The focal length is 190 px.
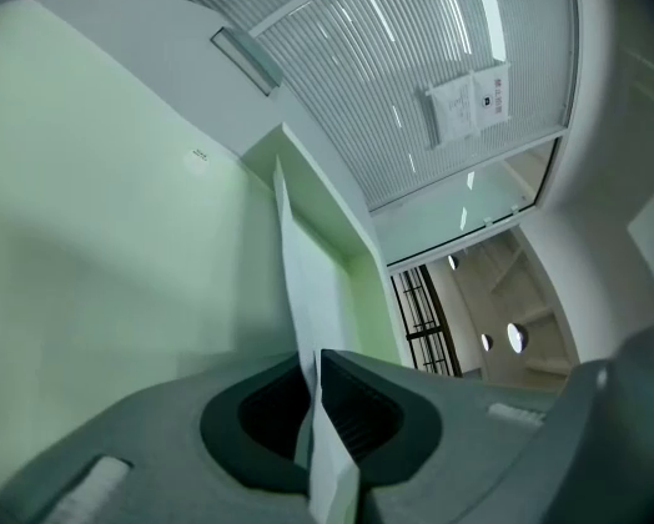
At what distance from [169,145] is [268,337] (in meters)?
0.157

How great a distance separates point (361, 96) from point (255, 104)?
0.597 meters

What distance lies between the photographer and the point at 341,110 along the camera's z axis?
2.136 feet

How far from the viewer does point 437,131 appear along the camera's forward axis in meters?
0.740

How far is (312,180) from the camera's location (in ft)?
0.555

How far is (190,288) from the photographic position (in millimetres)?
90

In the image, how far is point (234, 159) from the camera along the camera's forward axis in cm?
15.5

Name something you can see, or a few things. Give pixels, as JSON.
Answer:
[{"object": "green folder", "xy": [76, 216]}, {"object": "sheet", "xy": [298, 296]}]

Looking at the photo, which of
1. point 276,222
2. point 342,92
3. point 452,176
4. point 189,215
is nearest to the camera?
point 189,215

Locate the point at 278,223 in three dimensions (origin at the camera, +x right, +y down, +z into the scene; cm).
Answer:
(-4.8, -3.8, 18.4)

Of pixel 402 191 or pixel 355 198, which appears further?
pixel 402 191

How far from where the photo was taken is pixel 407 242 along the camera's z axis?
1.629m

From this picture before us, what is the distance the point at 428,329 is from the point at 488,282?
11.968ft

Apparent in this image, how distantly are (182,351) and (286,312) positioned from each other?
0.281 ft

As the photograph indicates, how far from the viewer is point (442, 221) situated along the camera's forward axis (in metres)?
1.428

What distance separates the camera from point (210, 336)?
9.0 centimetres

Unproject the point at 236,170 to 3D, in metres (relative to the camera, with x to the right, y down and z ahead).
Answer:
(-0.083, -0.085, 0.154)

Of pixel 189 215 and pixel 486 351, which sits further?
pixel 486 351
